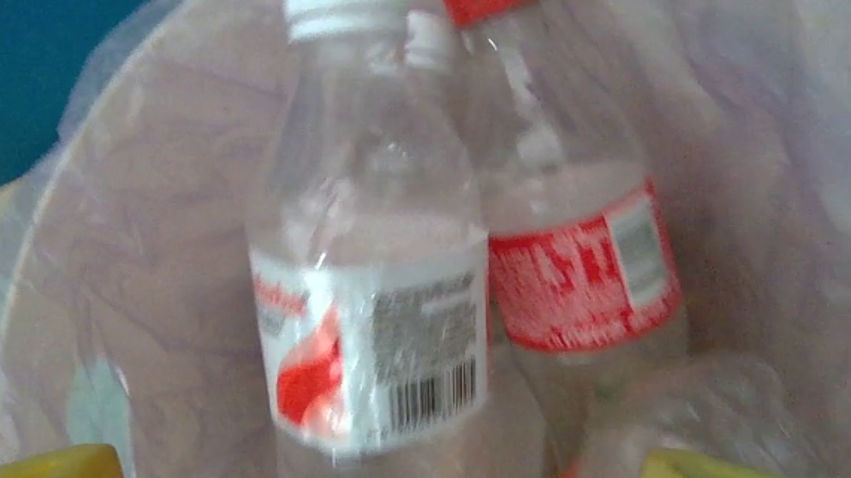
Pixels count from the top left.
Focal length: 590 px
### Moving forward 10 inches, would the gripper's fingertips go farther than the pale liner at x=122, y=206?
yes

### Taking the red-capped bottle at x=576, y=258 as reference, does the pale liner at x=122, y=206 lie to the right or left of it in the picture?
left

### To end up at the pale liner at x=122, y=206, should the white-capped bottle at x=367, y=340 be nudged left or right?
left

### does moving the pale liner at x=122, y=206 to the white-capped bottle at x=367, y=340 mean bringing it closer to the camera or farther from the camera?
closer

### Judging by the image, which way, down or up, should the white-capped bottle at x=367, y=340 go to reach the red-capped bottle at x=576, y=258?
up

